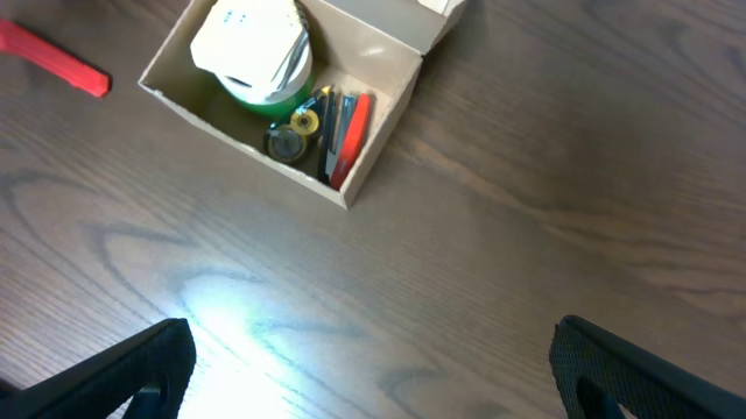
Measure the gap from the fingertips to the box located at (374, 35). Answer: It measures 28.9 centimetres.
